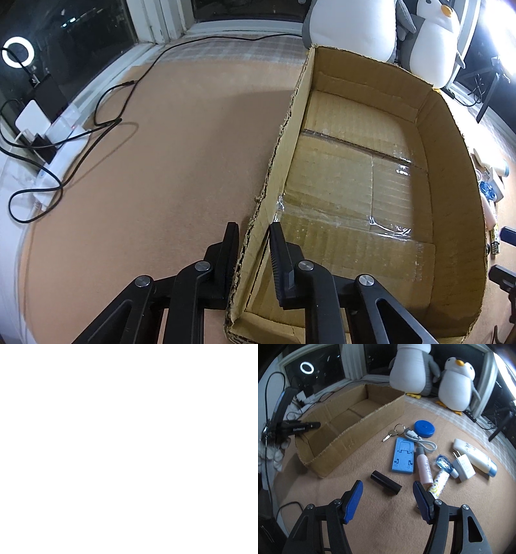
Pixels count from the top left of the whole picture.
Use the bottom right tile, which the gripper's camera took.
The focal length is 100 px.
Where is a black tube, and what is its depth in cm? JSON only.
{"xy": [386, 484], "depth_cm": 14.9}
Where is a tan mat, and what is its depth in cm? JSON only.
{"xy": [387, 522], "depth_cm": 13.0}
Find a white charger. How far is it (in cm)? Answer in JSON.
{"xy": [464, 468], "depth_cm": 14.4}
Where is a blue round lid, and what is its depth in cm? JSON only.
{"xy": [424, 428], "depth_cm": 20.8}
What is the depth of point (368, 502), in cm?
14.8
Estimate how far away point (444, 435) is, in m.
0.21
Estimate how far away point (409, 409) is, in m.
0.27
